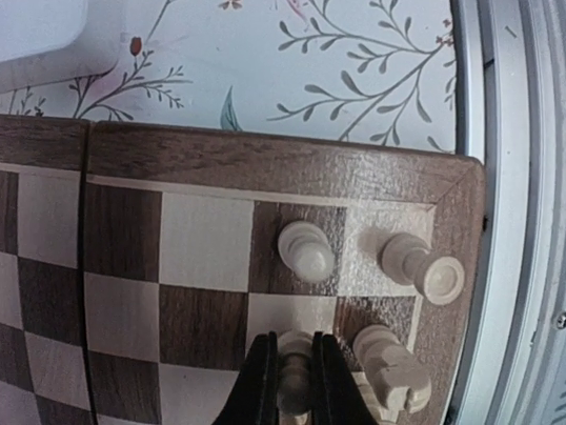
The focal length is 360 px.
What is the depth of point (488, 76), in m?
0.149
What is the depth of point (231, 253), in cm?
11.1
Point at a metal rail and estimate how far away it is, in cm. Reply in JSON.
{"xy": [508, 183], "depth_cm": 14.8}
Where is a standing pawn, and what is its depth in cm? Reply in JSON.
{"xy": [305, 249], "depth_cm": 10.3}
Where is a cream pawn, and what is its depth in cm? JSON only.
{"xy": [295, 367], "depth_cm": 8.9}
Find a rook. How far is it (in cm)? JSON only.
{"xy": [423, 267], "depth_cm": 8.9}
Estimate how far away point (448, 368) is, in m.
0.119
